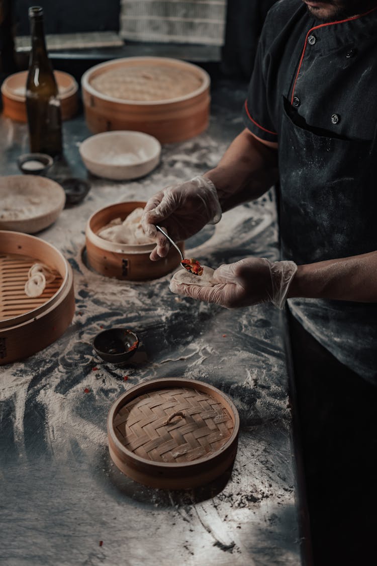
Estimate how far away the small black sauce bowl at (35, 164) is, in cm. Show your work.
Opposite edges: (17, 164), (53, 164)
Physical size ≈ 20.9 cm
Size in pixels = 53 − 17 = 36 px
Focal length ≈ 560 px
Distance = focal length × physical size ÷ size in pixels = 560 × 20.9 ÷ 36 = 325.1 cm
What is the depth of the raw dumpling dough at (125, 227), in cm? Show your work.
Opposite edges: (98, 236), (148, 236)
Physical size ≈ 23.6 cm
Size in pixels = 148 − 98 = 50 px
Distance = focal length × physical size ÷ size in pixels = 560 × 23.6 ÷ 50 = 264.3 cm
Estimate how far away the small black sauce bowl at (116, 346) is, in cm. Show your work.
Opposite edges: (92, 343), (139, 343)
Physical size ≈ 18.3 cm
Size in pixels = 139 − 92 = 47 px
Distance = focal length × physical size ÷ size in pixels = 560 × 18.3 ÷ 47 = 218.0 cm
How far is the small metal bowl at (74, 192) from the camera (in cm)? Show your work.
Opposite edges: (59, 184), (89, 184)
Physical size ≈ 17.2 cm
Size in pixels = 89 − 59 = 30 px
Distance = focal length × physical size ÷ size in pixels = 560 × 17.2 ÷ 30 = 321.1 cm
